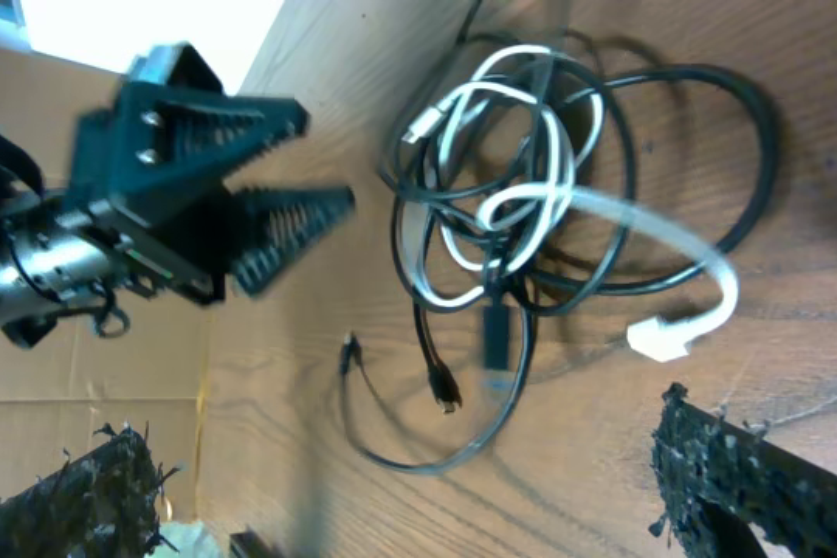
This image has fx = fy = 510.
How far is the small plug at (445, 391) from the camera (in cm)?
28.7
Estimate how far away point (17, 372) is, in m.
0.802
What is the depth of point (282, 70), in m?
0.687
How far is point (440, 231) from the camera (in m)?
0.306
